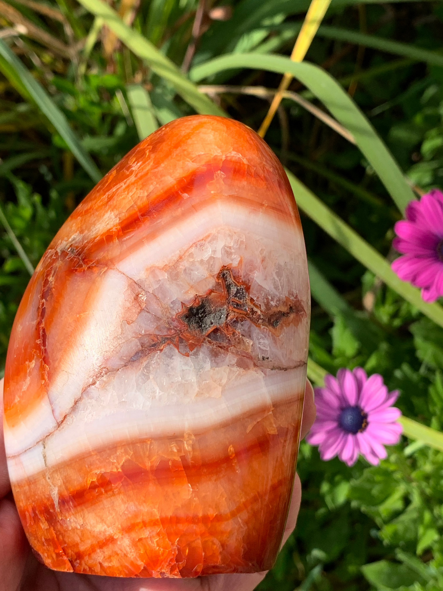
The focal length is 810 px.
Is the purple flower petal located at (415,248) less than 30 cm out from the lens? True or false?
False.
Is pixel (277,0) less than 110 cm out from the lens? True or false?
True.
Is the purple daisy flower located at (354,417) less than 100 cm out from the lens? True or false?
True.
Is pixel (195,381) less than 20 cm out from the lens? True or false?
False.
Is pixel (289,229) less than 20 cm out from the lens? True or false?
False.
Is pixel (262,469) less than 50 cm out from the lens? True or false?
True.
